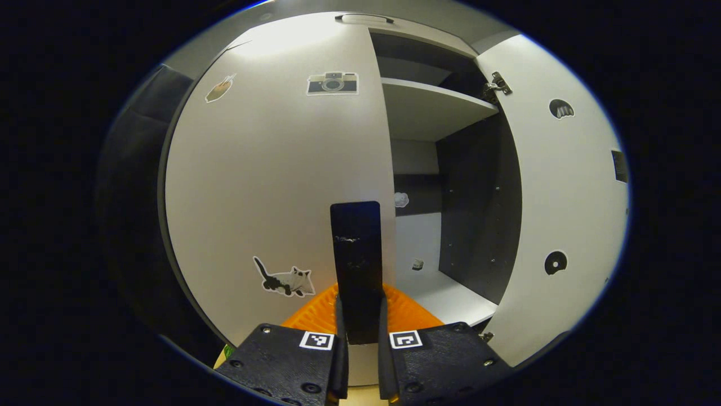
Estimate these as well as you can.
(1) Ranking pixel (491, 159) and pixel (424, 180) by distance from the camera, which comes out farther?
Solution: Pixel (424, 180).
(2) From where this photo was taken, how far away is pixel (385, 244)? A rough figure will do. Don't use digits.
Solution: One hundred fifty millimetres.
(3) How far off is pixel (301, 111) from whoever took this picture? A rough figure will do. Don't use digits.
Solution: One hundred thirty-seven millimetres.
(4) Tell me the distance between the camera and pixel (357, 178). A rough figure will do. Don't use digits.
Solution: One hundred forty-seven millimetres.
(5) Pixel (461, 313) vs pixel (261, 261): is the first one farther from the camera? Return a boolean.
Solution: True
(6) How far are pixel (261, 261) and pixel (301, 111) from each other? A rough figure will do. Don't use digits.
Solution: One hundred fifty-eight millimetres.
